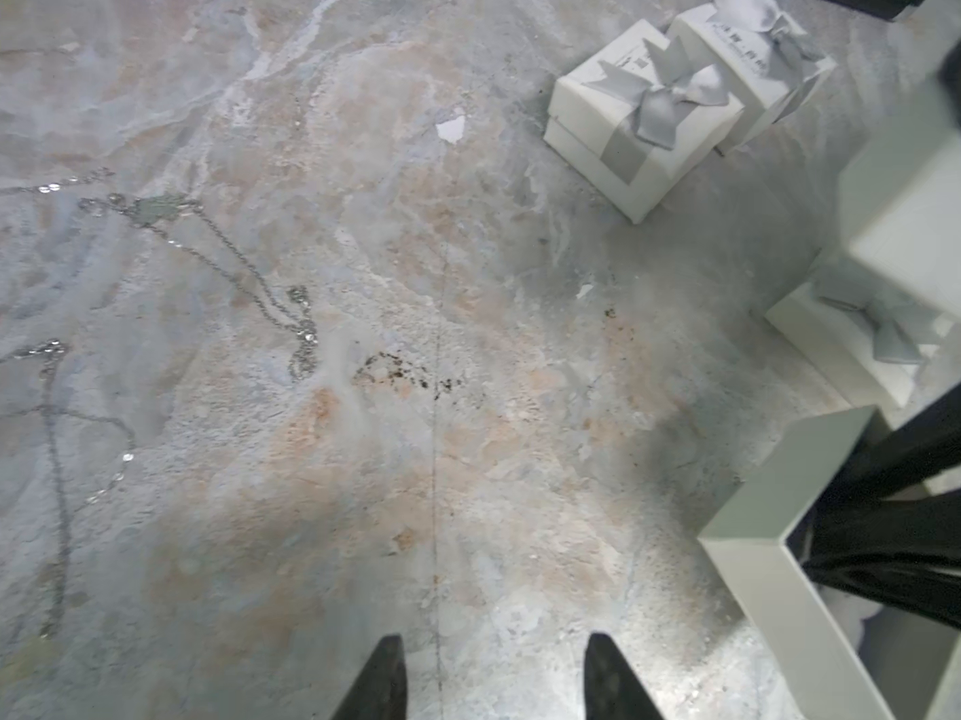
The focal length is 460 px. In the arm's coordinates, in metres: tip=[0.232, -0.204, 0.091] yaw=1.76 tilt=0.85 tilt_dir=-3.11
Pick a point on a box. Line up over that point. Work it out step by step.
Box: pixel (634, 171)
Spot straight below the gripper: (453, 617)
Error right in the image ≈ 0.083 m
Error up in the image ≈ 0.192 m
Image right, in the arm's axes = (cos(yaw), sin(yaw)) = (cos(1.76), sin(1.76)) = (-0.188, 0.982)
Image up, in the arm's axes = (-sin(yaw), cos(yaw)) = (-0.982, -0.188)
Move = error right · image right + error up · image up = 0.083 · (-0.188, 0.982) + 0.192 · (-0.982, -0.188) = (-0.204, 0.045) m
New position = tip + move = (0.232, -0.204) + (-0.204, 0.045) = (0.028, -0.159) m
Distance to move = √((-0.204)² + 0.045²) = 0.209 m
Lined up before moving (within 0.02 m)? 0.209 ≥ 0.02, so no
